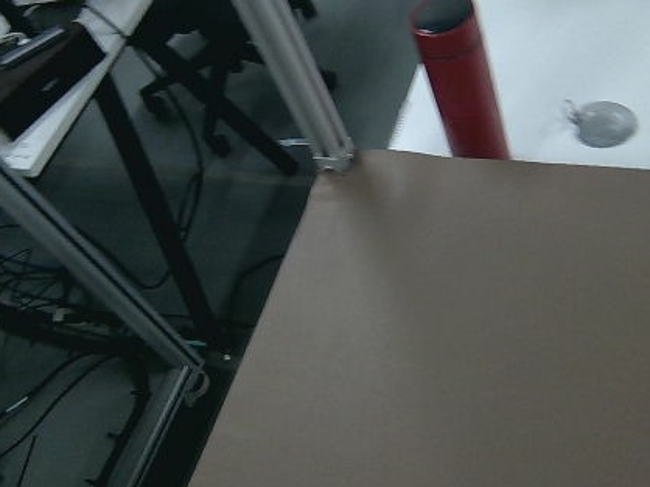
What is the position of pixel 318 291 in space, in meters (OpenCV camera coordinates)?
(-0.007, 0.045, 0.679)

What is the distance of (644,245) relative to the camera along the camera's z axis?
60.3cm

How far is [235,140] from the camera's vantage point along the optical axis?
6.900 feet

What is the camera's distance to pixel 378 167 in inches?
29.22

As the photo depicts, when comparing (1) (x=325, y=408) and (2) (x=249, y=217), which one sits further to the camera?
(2) (x=249, y=217)

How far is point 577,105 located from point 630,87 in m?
0.061

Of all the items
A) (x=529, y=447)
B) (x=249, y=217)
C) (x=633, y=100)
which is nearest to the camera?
(x=529, y=447)

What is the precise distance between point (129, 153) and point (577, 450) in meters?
1.077

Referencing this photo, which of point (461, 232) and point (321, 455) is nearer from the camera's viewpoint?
point (321, 455)

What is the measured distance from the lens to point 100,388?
1.671m

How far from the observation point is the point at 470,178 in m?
0.699

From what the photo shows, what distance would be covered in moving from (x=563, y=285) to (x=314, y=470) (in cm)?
25.4

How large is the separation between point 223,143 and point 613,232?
156.2cm

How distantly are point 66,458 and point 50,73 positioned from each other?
875 millimetres

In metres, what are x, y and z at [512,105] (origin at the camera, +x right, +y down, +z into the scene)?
(0.227, -0.168, 0.874)

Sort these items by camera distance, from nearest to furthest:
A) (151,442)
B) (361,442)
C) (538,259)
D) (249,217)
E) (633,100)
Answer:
(361,442) → (538,259) → (633,100) → (151,442) → (249,217)

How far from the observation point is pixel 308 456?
592mm

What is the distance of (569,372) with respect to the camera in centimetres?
56.4

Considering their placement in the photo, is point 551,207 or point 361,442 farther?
point 551,207

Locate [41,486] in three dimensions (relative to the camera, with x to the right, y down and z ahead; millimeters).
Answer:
(-618, 528, 1576)

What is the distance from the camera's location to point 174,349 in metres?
1.541

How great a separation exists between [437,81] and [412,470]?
36.2cm

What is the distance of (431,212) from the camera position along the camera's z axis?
690 millimetres
